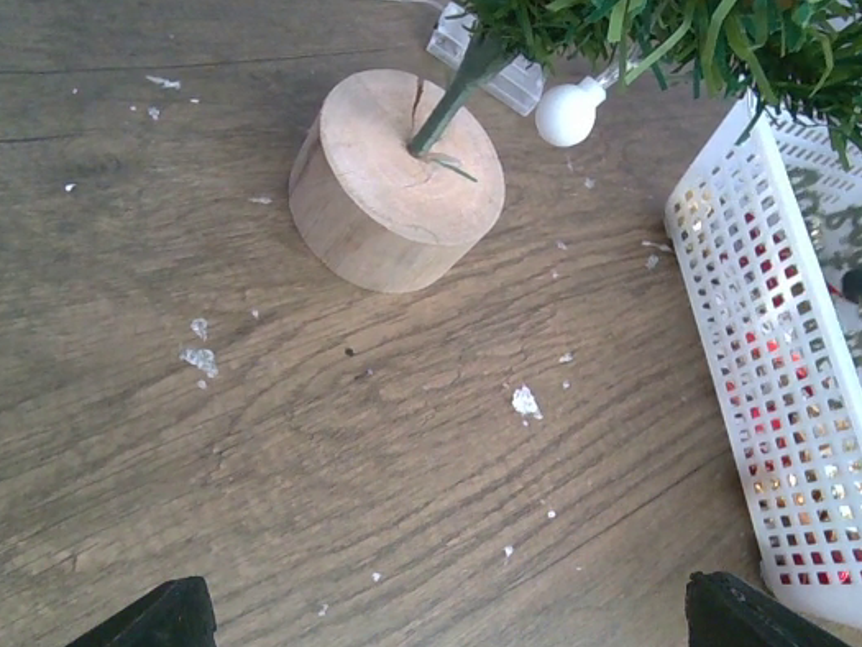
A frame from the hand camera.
how far left-right is the white ball relative to the hand
Give it in centimeters. Digits only. Count right as positive.
+3.0
how much do we shift the wrist sideways to center the fingers on the tree
Give it in centimeters. Digits only. Use signs: + is right.
+10.1
Is the gripper going to be short of the white ball even after moving 6.2 cm in the direction it points? Reply YES or NO.
YES
how far up or down should you move the gripper, in its own frame, to line up on the tree, in centimeters? Digits only. Count down as positive.
-7.9
I'd like the distance from the camera to the tree. Give it in centimeters. Digits only.
16.9
Estimate the vertical offset, in the gripper's frame, from the end-effector axis to the white ball. Give it in centimeters. Digits only. Use signs: + is down.
-6.3
